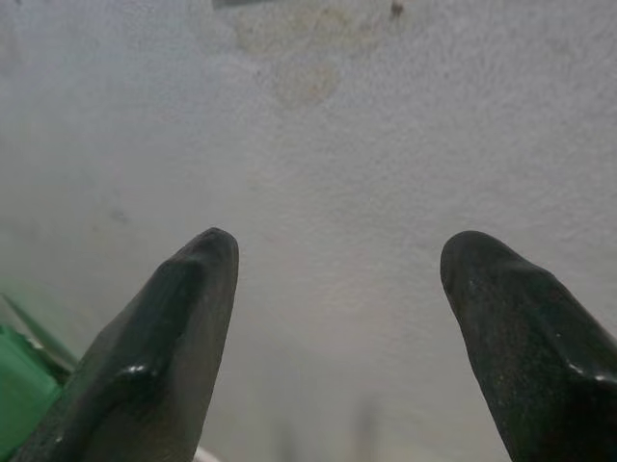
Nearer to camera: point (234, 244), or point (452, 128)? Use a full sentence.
In the comparison between point (234, 244) and point (452, 128), the closer to the camera is point (234, 244).

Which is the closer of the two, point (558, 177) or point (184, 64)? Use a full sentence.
Looking at point (558, 177) and point (184, 64), what sits nearer the lens is point (558, 177).

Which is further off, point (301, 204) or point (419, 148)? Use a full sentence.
Of the two, point (301, 204) and point (419, 148), the farther is point (301, 204).

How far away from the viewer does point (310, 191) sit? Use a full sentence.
Along the camera's viewing axis, point (310, 191) is 9.3 in out.

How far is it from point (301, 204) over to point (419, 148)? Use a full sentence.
Point (419, 148) lies at a distance from point (301, 204) of about 3.5 in.

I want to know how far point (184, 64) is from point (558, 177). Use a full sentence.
The 3D distance between point (184, 64) and point (558, 177) comes to 8.3 in.

